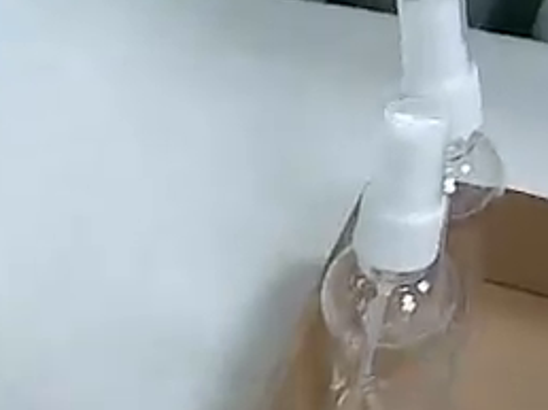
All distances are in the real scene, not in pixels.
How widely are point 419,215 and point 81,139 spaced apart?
24.8 cm

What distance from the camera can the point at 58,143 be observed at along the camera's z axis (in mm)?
468

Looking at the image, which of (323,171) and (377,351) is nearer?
(377,351)

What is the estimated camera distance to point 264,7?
522mm

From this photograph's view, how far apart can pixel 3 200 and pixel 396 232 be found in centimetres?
24.2

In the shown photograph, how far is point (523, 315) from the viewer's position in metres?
0.38

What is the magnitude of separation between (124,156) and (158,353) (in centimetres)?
11.6

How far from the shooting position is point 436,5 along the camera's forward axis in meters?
0.27

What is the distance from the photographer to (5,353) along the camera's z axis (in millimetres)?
387

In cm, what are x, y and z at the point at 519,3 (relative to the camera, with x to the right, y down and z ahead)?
(11.5, -9.4, 48.8)

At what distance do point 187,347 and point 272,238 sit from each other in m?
0.07

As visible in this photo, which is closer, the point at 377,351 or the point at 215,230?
the point at 377,351

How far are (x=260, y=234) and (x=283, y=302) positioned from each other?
3.9 cm

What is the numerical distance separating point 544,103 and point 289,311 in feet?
0.52

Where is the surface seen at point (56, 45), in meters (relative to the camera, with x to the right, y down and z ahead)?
(-0.117, -0.086, 0.517)

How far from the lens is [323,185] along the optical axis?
1.437ft

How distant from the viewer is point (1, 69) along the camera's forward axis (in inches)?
20.04

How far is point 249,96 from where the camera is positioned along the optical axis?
1.576ft

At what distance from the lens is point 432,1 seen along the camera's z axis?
10.71 inches

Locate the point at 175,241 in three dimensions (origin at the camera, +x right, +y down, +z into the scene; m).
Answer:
(-0.043, 0.016, 0.422)
